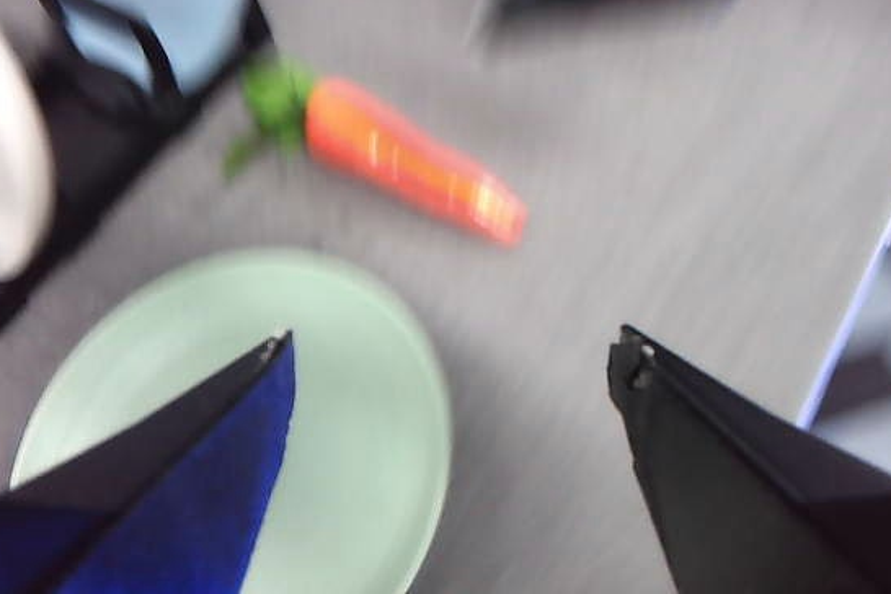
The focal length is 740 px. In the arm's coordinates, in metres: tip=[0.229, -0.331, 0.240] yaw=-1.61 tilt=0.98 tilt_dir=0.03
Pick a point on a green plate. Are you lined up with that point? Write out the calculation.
Green plate: pixel (363, 483)
Spot straight below the gripper: (520, 580)
Error right in the picture ~ -0.070 m
Error up in the picture ~ 0.039 m
Picture right, in the arm's axes = (cos(yaw), sin(yaw)) = (cos(-1.61), sin(-1.61)) = (-0.039, -0.999)
Picture up, in the arm's axes = (-sin(yaw), cos(yaw)) = (0.999, -0.039)
Move = error right * picture right + error up * picture up = -0.070 * (-0.039, -0.999) + 0.039 * (0.999, -0.039) = (0.042, 0.068) m
New position = tip + move = (0.229, -0.331) + (0.042, 0.068) = (0.271, -0.263) m
Distance to move = sqrt(0.042**2 + 0.068**2) = 0.080 m
Lined up (within 0.02 m)? 0.080 >= 0.02, so no
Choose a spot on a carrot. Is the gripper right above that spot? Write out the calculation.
Carrot: pixel (348, 129)
Spot straight below the gripper: (520, 580)
Error right in the picture ~ -0.082 m
Error up in the picture ~ 0.221 m
Picture right, in the arm's axes = (cos(yaw), sin(yaw)) = (cos(-1.61), sin(-1.61)) = (-0.039, -0.999)
Picture up, in the arm's axes = (-sin(yaw), cos(yaw)) = (0.999, -0.039)
Move = error right * picture right + error up * picture up = -0.082 * (-0.039, -0.999) + 0.221 * (0.999, -0.039) = (0.224, 0.073) m
New position = tip + move = (0.229, -0.331) + (0.224, 0.073) = (0.453, -0.258) m
Distance to move = sqrt(0.224**2 + 0.073**2) = 0.236 m
Lined up (within 0.02 m)? 0.236 >= 0.02, so no
